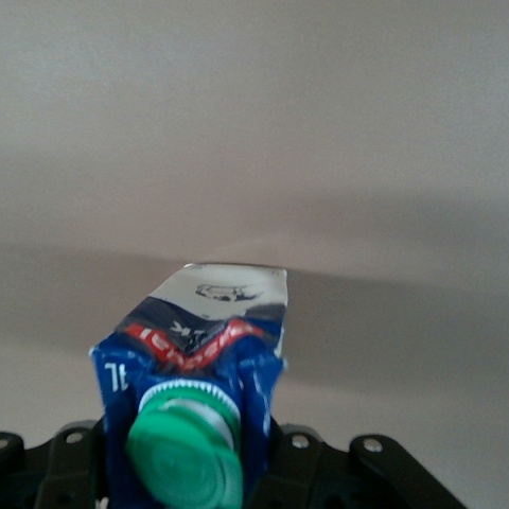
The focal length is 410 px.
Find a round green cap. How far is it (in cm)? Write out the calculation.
Pixel: (182, 444)
Endpoints: (126, 447), (239, 447)
Size in the image = 239 - 126 = 113 px
True size ≈ 2.9 cm
Distance = focal length · true size / size in the image = 410 · 2.9 / 113 = 10.5 cm
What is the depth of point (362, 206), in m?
0.27
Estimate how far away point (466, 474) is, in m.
0.33
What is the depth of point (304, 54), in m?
0.25
